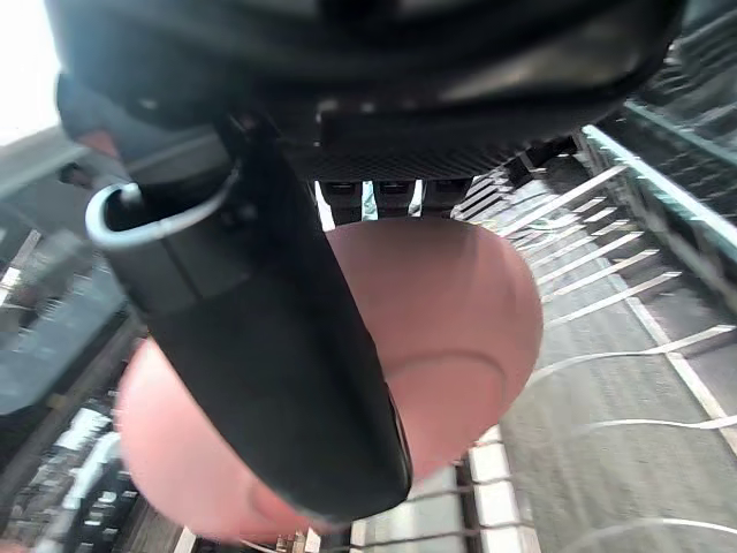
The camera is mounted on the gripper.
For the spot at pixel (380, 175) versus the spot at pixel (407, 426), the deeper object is the spot at pixel (407, 426).
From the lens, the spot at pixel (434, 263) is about 9.0 cm away.
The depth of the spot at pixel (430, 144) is 5.6 cm.
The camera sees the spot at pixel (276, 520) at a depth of 11.0 cm.
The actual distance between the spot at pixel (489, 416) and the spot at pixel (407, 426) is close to 3.1 cm.
